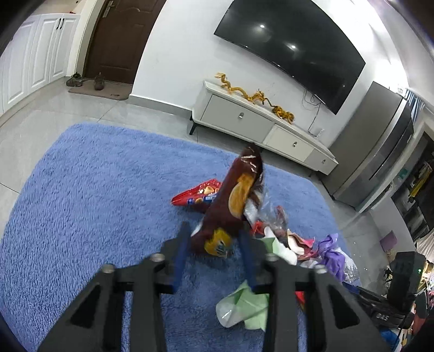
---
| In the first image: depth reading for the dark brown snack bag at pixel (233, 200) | 11.0 centimeters |
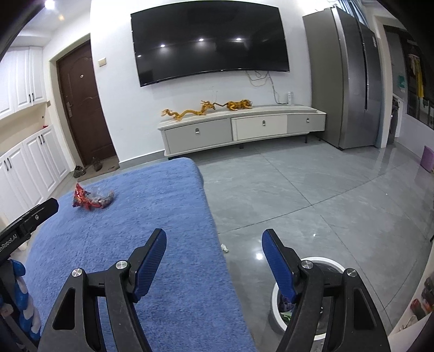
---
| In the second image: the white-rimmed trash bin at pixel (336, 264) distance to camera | 35.1 centimeters |
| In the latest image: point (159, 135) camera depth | 162.7 centimeters |
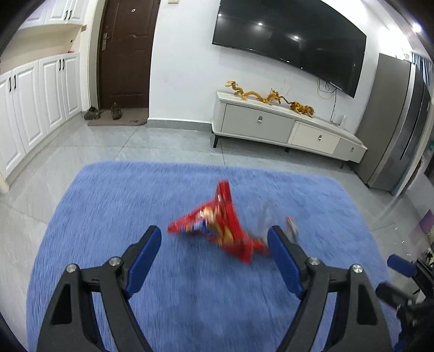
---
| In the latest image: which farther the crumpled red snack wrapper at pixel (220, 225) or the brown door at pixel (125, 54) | The brown door |
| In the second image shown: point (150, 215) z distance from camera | 32.7 centimeters |
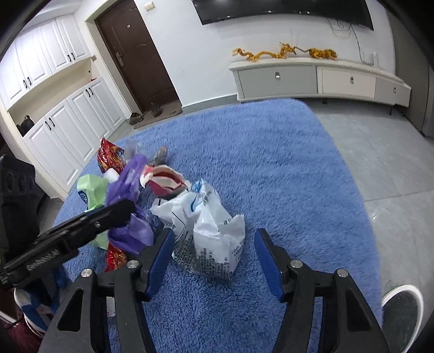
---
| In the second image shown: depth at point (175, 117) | 142.9 centimeters |
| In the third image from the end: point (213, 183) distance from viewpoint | 124.0 centimeters |
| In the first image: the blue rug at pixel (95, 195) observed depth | 14.7 centimeters |
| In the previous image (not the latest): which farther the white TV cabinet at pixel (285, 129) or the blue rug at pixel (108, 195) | The white TV cabinet |
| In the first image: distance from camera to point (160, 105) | 133.3 centimeters |
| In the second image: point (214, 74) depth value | 136.7 centimeters |
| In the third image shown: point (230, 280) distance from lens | 15.5 centimeters |
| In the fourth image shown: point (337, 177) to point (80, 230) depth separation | 4.4 centimeters |
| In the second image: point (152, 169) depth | 49.7 centimeters |
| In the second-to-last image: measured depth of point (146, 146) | 121.8 centimeters |
